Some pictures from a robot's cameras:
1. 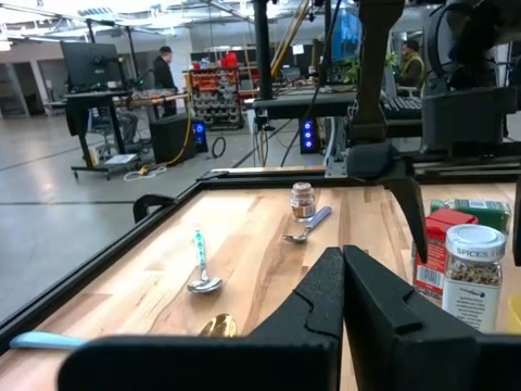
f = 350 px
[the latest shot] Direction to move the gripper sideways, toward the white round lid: right.
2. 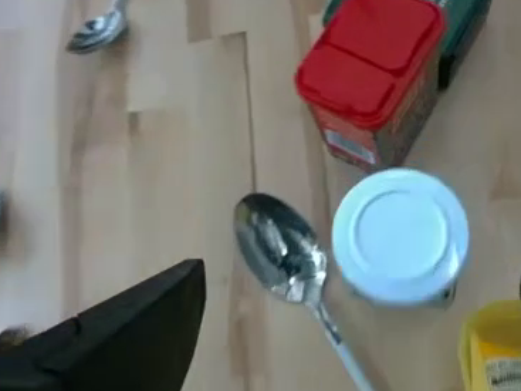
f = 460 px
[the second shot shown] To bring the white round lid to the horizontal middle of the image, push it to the left.
